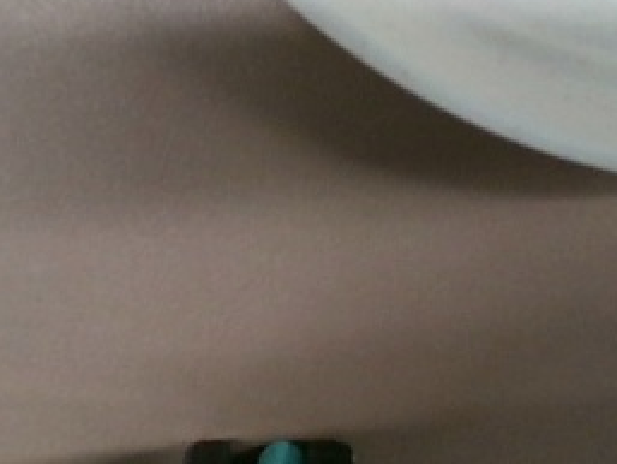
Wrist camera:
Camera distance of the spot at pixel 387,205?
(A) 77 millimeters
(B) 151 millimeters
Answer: B
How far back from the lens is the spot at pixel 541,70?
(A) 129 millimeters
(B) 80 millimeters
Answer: A
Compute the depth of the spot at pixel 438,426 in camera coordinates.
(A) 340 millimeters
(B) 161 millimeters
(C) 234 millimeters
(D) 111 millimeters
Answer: B
